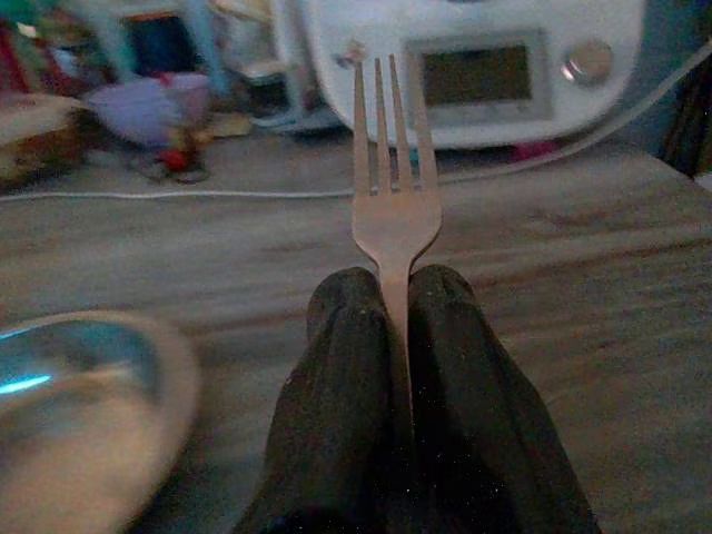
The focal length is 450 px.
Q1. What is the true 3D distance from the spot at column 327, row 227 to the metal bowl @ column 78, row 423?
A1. The estimated distance from the metal bowl @ column 78, row 423 to the spot at column 327, row 227 is 18.0 cm.

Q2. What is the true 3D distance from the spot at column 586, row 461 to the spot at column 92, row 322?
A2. The estimated distance from the spot at column 92, row 322 to the spot at column 586, row 461 is 20.5 cm.

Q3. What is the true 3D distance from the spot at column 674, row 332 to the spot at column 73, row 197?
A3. The estimated distance from the spot at column 73, row 197 to the spot at column 674, row 332 is 43.7 cm.

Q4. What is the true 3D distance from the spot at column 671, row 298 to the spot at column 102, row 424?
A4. The estimated distance from the spot at column 102, row 424 to the spot at column 671, row 298 is 26.1 cm.

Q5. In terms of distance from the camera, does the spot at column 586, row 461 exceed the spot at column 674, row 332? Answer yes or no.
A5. No

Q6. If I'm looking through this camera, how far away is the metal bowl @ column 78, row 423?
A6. Relative to the camera, the metal bowl @ column 78, row 423 sits at a depth of 17.6 cm.

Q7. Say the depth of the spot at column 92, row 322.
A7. From the look of it, the spot at column 92, row 322 is 19.7 cm from the camera.

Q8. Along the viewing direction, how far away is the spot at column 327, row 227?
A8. Along the camera's viewing axis, the spot at column 327, row 227 is 30.6 cm out.

